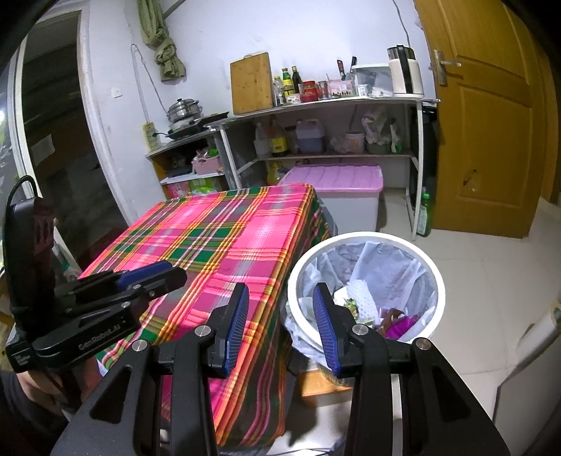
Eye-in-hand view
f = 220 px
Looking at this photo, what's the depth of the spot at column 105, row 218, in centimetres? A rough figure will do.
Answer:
251 cm
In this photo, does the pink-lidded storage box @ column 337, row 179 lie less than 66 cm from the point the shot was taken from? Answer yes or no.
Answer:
no
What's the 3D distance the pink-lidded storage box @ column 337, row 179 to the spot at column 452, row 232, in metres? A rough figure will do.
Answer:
0.77 m
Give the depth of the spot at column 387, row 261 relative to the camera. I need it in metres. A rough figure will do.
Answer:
0.37 m
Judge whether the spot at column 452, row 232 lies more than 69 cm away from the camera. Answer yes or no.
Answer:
yes
